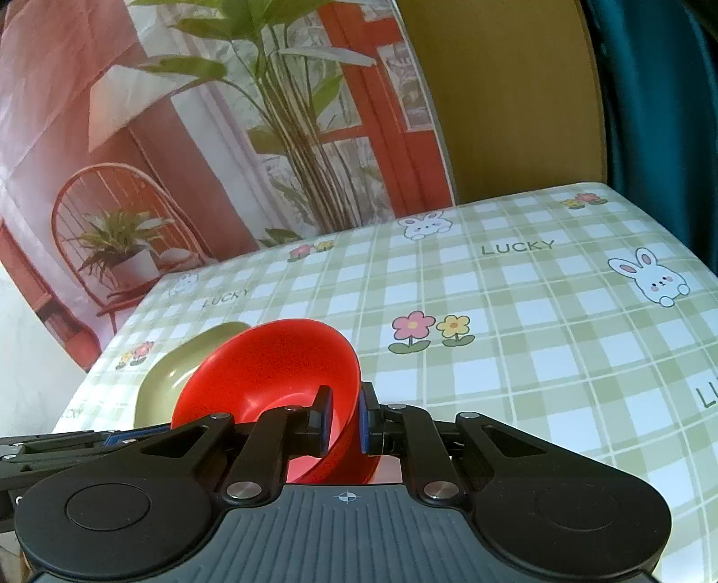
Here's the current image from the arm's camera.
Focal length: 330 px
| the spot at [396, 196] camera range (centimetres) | 53.7 |
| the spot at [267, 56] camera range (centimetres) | 39.1 |
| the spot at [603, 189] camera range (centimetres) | 39.3 |
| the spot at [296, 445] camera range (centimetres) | 9.3 |
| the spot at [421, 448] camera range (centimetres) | 7.3 |
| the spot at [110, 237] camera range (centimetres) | 63.1 |
